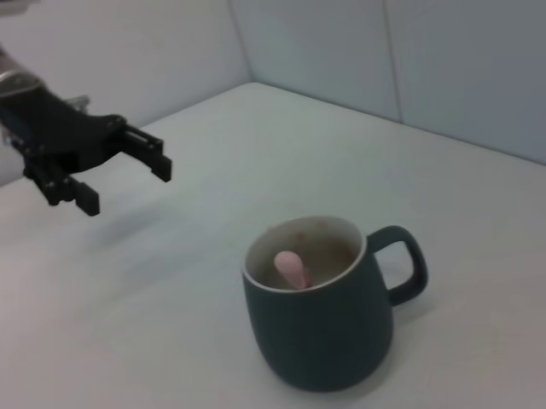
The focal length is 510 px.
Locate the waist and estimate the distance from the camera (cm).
No waist visible

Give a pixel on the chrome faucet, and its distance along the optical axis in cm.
Chrome faucet not visible

Point to the cup.
(328,298)

